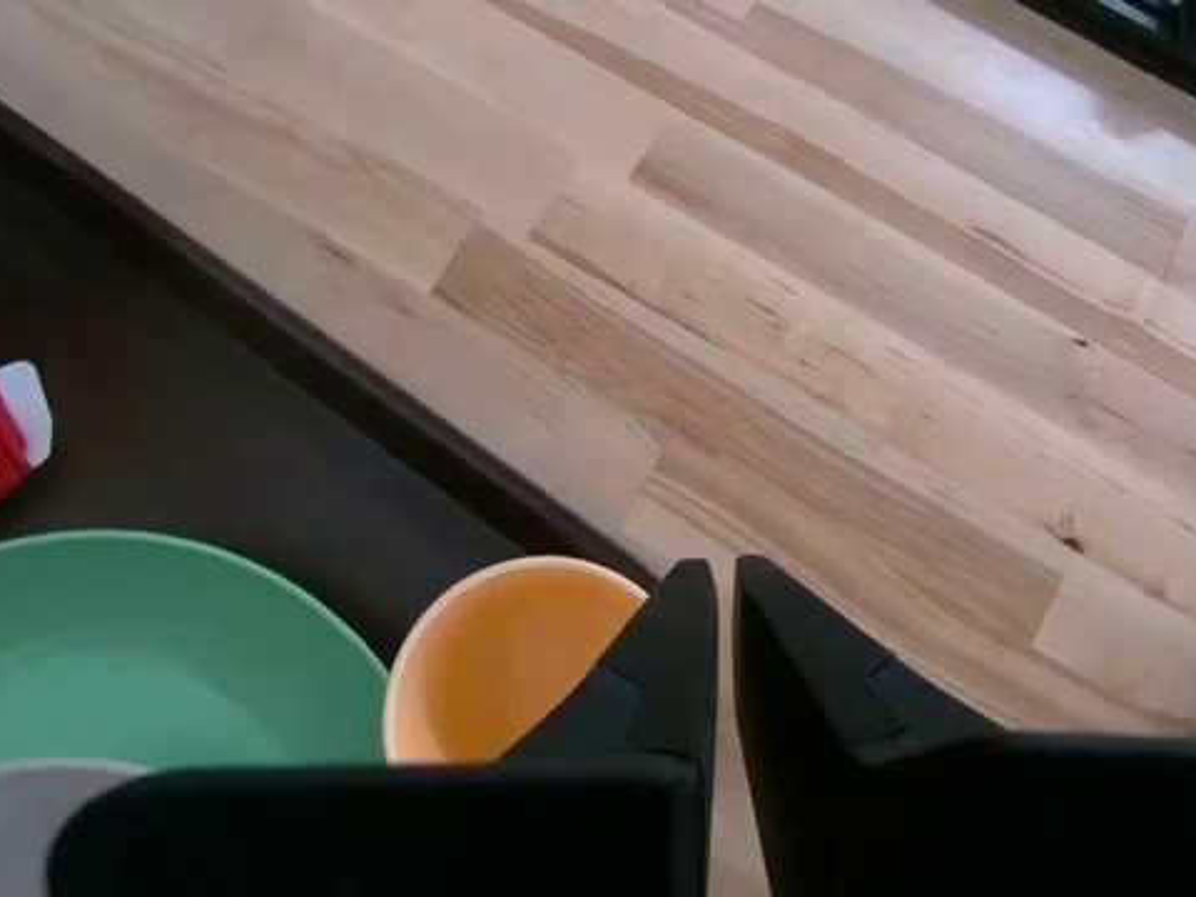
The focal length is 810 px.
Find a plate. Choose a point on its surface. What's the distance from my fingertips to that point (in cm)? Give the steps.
Where the fingertips would meet: at (717, 587), depth ~ 10.9 cm
Plate: at (118, 646), depth ~ 29.0 cm
Forward = object depth - fingertip depth = 29.0 - 10.9 = 18.1 cm
Right of the fingertips ~ -19.9 cm
Down from the fingertips ~ 5.3 cm
Straight-line distance = sqrt(forward**2 + right**2 + down**2) = sqrt(18.1**2 + (-19.9)**2 + 5.3**2) = 27.4 cm
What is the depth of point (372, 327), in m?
0.338
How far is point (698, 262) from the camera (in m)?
0.352
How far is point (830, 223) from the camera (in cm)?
36.0
